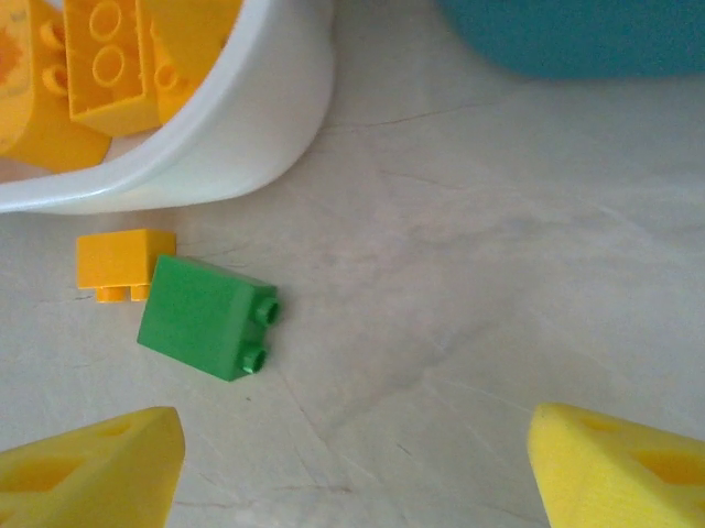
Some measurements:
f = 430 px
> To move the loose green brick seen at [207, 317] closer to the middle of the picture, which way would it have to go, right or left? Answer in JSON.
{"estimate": "right"}
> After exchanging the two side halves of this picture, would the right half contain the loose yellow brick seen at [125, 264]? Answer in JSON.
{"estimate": "yes"}
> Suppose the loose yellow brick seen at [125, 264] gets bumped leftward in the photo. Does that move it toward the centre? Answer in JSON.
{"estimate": "no"}
